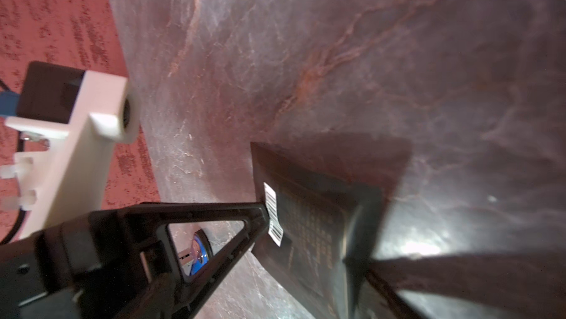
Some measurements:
[INFO] the barcode distance along gripper axis (cm): 4
